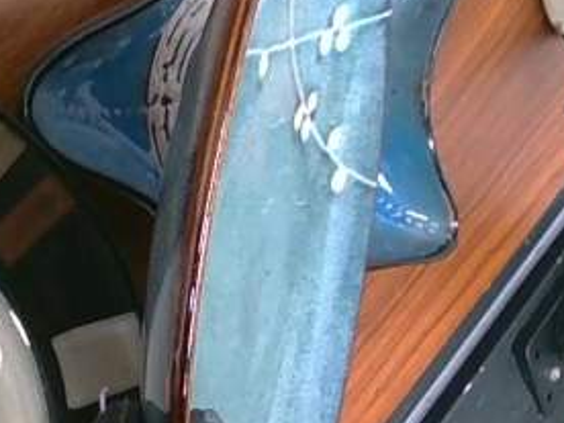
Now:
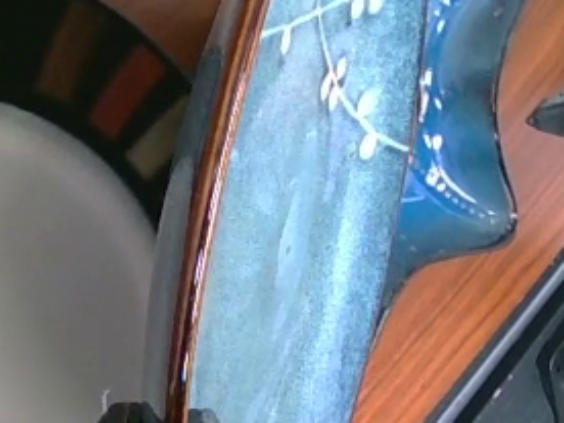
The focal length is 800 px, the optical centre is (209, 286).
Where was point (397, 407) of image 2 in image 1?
[348, 416]
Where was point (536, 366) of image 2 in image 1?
[512, 355]
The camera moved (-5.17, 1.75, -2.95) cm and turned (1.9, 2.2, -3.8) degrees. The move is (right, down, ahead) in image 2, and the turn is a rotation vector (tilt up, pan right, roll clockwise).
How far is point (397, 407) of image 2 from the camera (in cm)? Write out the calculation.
Match in image 1: (348, 416)
Lens distortion: small
With the camera's turn undone = (348, 416) rotated by (-1.9, -2.2, 3.8) degrees = (308, 450)
Parallax in x = 308 - 397 = -89 px
Pixels from centre = 308 - 209 = 99 px
Depth = (focal length * move right - pixels from centre * move ahead) / parallax = (800 * (-5.17) - 99 * (-2.95)) / (-89) = (-4136 - (-292.05)) / (-89) = -3843.95 / (-89) = 43.2 cm
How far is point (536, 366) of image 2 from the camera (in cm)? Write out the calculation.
Match in image 1: (512, 355)
Lens distortion: small
With the camera's turn undone = (512, 355) rotated by (-1.9, -2.2, 3.8) degrees = (472, 399)
Parallax in x = 472 - 536 = -64 px
Pixels from centre = 472 - 209 = 263 px
Depth = (focal length * move right - pixels from centre * move ahead) / parallax = (800 * (-5.17) - 263 * (-2.95)) / (-64) = (-4136 - (-775.85)) / (-64) = -3360.15 / (-64) = 52.5 cm
